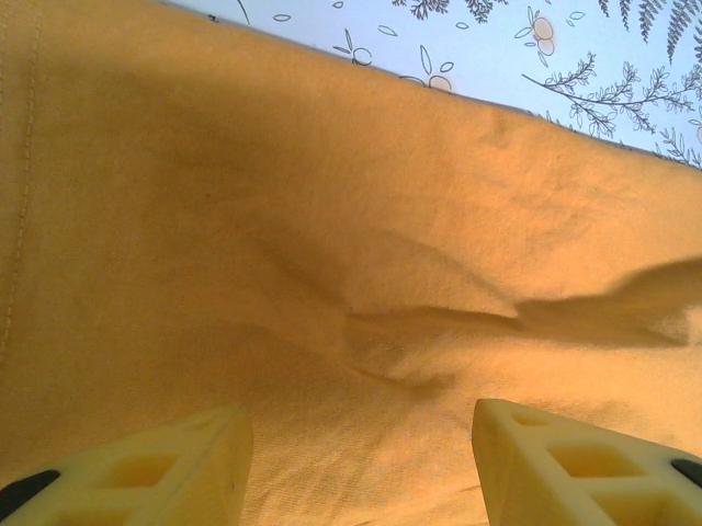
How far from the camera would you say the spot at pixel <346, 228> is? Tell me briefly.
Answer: It's about 13.5 centimeters away.
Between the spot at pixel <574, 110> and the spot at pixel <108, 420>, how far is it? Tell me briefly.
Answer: Roughly 20.4 centimeters.
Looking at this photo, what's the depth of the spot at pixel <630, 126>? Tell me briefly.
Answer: Looks like 19.3 centimeters.
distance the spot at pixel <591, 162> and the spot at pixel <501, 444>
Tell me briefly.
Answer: Around 13.2 centimeters, point to point.
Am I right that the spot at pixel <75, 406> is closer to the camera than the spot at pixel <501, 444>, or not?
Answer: No.
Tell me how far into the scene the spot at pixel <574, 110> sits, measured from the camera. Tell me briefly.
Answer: It's 18.2 centimeters away.
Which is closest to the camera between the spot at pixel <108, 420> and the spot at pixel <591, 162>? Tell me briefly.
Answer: The spot at pixel <108, 420> sits closer.
